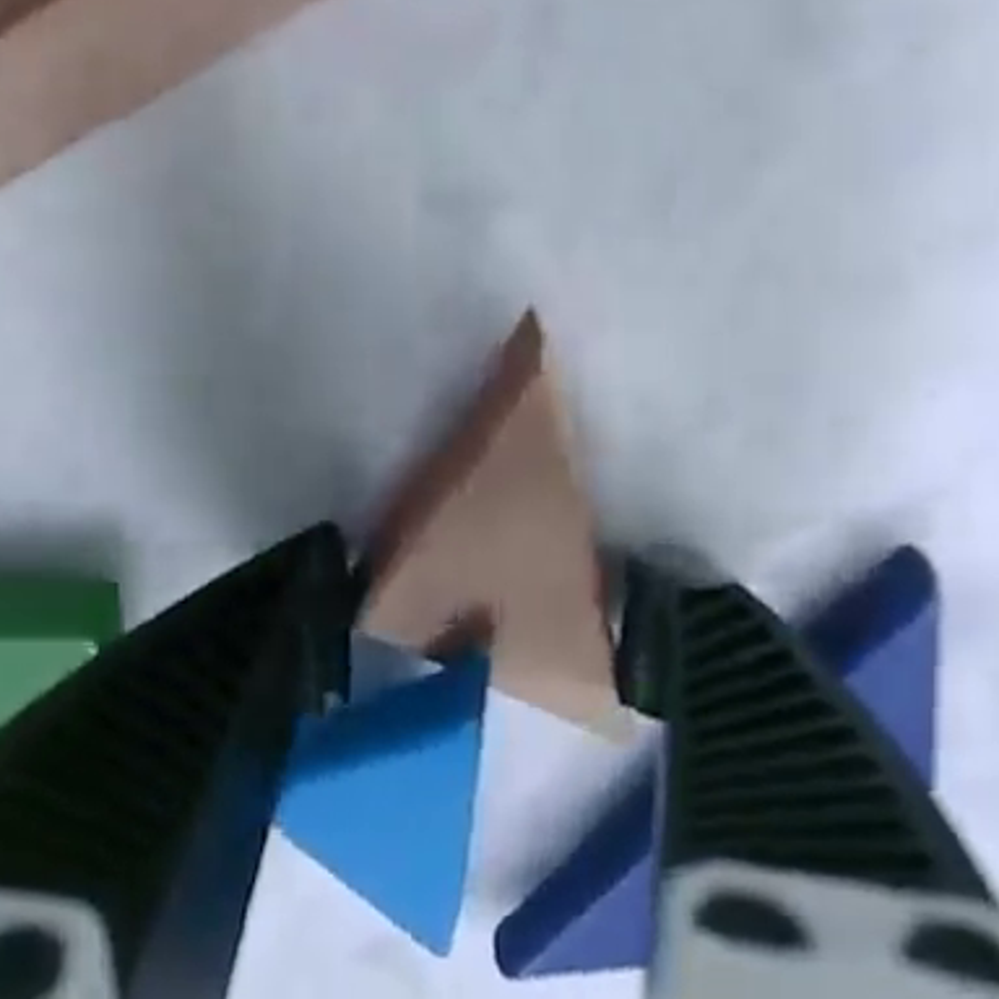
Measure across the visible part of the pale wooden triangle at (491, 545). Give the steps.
Physical size: about 2.2 cm
Endpoints: (370, 568), (595, 526)
Apparent size = sqrt((595 - 370)^2 + (568 - 526)^2) = 229 px
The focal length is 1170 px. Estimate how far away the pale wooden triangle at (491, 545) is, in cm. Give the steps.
Distance from the camera = focal length * physical size / apparent size = 1170 * 2.2 / 229 = 11.2 cm
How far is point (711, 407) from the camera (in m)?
0.110
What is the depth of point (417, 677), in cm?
12.2
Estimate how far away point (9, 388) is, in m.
0.108
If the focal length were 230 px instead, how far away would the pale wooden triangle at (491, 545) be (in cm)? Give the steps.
Distance from the camera = focal length * physical size / apparent size = 230 * 2.2 / 229 = 2.2 cm
